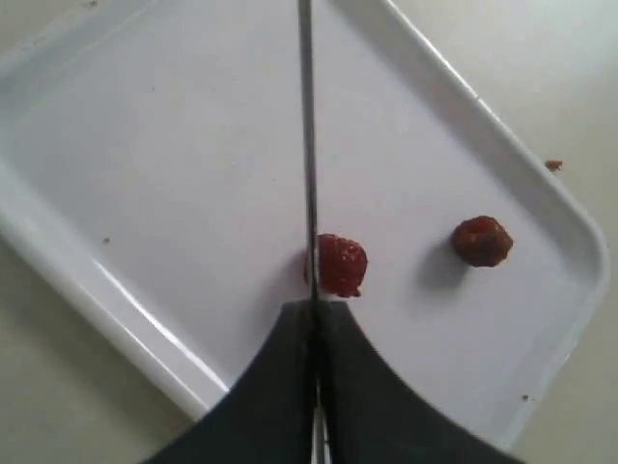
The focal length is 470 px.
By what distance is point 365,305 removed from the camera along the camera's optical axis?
0.697 feet

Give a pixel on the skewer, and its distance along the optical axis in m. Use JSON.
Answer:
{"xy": [309, 145], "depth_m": 0.216}

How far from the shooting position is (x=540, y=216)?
9.81 inches

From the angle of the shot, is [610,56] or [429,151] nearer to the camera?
[429,151]

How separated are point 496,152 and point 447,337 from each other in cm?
9.9

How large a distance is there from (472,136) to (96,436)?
8.42 inches

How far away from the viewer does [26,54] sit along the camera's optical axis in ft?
0.609

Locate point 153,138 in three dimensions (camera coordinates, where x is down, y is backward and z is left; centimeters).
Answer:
(-3.0, -19.9, 6.4)

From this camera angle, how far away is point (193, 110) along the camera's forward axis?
0.207m

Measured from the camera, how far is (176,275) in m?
0.192

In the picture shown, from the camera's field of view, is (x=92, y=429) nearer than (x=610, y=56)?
Yes

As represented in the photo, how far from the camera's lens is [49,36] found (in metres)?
0.190

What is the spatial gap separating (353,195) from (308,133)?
0.116 ft

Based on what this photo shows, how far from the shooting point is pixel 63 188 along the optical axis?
18.6 centimetres

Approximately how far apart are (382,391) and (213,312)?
0.420 ft

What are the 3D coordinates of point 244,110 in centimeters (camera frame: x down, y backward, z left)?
(-4.5, -21.3, 2.8)

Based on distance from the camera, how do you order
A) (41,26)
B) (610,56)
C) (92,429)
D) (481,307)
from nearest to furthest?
(92,429), (41,26), (481,307), (610,56)

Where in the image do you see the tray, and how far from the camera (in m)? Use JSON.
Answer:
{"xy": [174, 145], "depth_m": 0.201}

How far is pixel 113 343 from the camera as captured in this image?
178mm
